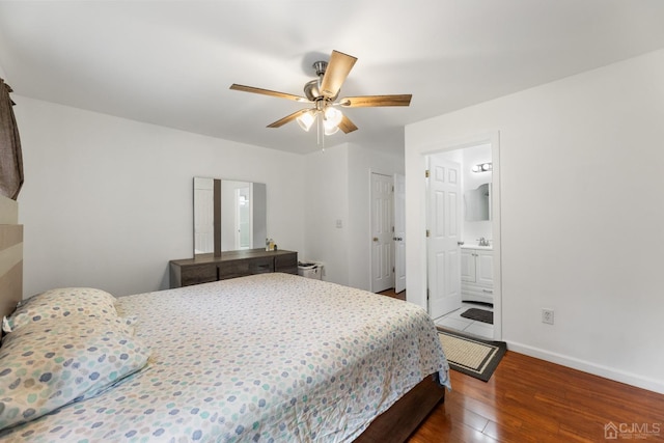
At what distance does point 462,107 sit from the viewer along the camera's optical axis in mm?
2732

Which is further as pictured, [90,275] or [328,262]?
[328,262]

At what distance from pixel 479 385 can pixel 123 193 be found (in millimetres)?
3762

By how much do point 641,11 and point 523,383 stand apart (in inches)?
95.5

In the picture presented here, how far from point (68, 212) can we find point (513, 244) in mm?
4197

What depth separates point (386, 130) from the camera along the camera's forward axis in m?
3.37

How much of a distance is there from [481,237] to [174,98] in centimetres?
433

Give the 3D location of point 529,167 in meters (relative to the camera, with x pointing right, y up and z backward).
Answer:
(1.75, 0.48, -2.40)

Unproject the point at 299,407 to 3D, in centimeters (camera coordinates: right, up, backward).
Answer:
(-12, -67, -98)

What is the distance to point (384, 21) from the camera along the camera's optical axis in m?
1.52

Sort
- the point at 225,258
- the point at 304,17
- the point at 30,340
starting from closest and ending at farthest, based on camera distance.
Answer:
1. the point at 30,340
2. the point at 304,17
3. the point at 225,258

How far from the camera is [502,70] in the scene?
2.05m

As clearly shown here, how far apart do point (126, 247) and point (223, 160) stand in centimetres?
154

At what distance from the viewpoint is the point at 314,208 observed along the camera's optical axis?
4.42m

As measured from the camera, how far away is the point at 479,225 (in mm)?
4219

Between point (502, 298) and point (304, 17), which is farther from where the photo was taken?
point (502, 298)

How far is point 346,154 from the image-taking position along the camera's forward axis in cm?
393

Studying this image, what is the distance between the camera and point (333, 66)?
150 cm

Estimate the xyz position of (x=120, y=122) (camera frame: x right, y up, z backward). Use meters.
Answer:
(-2.24, 1.05, -2.88)

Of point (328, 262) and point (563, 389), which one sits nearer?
point (563, 389)

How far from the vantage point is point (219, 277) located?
10.4ft

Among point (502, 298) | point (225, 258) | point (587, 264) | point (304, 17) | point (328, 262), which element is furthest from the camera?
point (328, 262)

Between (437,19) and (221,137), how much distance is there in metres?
2.92
